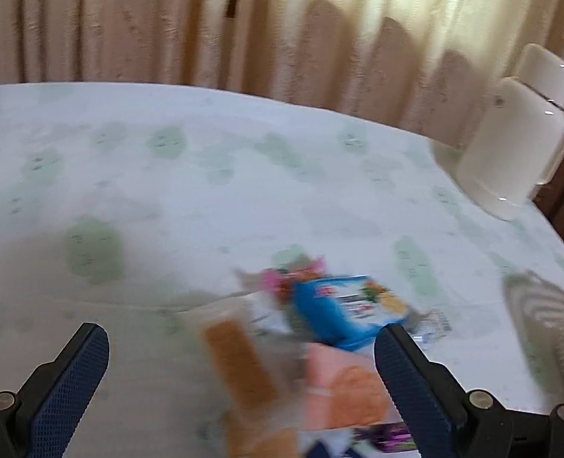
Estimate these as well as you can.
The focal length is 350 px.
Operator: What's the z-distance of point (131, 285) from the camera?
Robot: 9 in
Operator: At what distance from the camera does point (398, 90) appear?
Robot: 37 in
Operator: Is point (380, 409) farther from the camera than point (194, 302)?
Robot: no
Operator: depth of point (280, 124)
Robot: 17 in
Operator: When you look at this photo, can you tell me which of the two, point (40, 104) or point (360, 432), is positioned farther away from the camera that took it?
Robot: point (40, 104)
